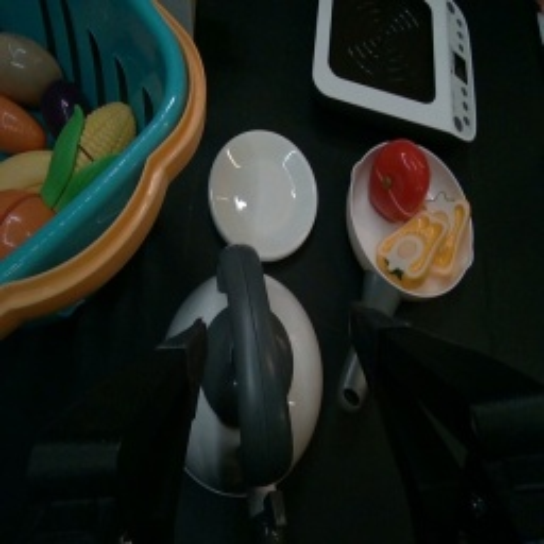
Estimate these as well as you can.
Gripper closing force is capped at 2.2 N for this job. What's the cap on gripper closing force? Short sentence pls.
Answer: The gripper closing force is capped at 2.2 N.
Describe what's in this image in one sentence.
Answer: A gripper's two dark fingers reach over a toy kitchen setup with a white lidded pot or kettle with a dark grey handle, an empty white dish, a small pan holding a red toy vegetable and yellow-orange pieces, a toy cooktop, and a teal and orange basket of play food.
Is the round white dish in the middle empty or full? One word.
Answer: Empty
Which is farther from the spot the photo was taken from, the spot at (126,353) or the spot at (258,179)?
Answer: the spot at (258,179)
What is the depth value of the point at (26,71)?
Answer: 26.1 cm
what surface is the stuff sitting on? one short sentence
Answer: It's all on a plain black surface.
